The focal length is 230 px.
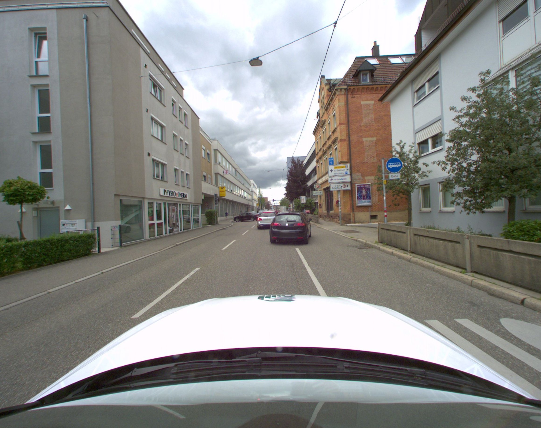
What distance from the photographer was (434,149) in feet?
35.9

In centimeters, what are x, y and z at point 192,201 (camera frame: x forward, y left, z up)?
(2177, 741, 121)

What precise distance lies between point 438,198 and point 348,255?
21.6 ft

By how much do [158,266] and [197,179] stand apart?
56.1 ft

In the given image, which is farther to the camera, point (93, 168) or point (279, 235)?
point (93, 168)

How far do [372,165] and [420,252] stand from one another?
14.3 metres

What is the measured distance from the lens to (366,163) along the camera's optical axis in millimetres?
19109

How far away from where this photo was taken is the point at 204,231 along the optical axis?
740 inches

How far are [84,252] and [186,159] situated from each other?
43.7 feet

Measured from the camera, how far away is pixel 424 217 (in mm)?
11860

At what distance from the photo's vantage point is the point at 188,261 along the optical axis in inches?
303

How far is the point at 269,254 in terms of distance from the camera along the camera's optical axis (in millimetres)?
7805

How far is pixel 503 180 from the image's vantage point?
5.93 meters

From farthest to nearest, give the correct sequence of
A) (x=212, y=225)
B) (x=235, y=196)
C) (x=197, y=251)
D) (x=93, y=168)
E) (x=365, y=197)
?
(x=235, y=196), (x=212, y=225), (x=365, y=197), (x=93, y=168), (x=197, y=251)

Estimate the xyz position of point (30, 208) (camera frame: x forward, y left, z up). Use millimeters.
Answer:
(11299, 11788, 291)

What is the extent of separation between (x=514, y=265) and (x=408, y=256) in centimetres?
270

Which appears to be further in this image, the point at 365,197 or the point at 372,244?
the point at 365,197

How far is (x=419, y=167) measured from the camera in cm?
1037

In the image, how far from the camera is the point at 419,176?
33.9 ft

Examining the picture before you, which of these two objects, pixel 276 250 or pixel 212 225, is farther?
pixel 212 225

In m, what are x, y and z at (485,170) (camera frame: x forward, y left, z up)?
(5.84, -5.63, 1.12)

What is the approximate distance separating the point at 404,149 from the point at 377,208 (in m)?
6.78

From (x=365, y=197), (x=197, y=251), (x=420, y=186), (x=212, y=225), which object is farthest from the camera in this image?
(x=212, y=225)
